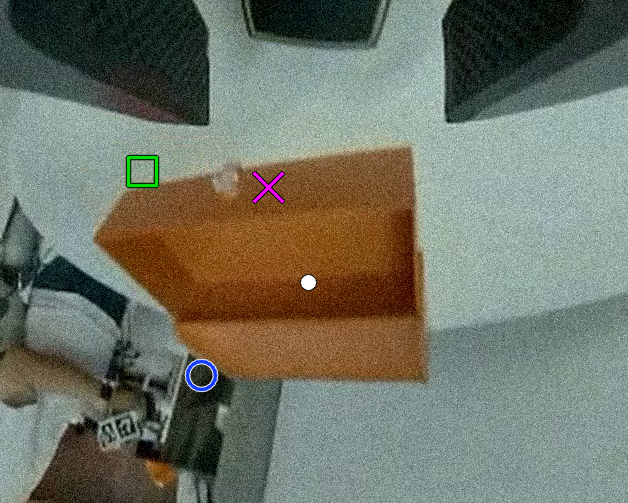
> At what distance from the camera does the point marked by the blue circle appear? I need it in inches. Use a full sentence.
The range from the camera to the point marked by the blue circle is 55.7 inches.
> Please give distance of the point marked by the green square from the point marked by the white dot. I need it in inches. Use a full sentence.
The distance from the point marked by the green square to the point marked by the white dot is 6.9 inches.
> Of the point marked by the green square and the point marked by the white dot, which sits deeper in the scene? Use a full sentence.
Comparing the point marked by the green square with the point marked by the white dot, the object at greater depth is the point marked by the white dot.
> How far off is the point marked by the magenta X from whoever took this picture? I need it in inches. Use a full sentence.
The point marked by the magenta X has a depth from the camera of 8.6 inches.
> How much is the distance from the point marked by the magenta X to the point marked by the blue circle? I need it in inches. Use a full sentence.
The segment joining the point marked by the magenta X and the point marked by the blue circle has a length of 55.3 inches.
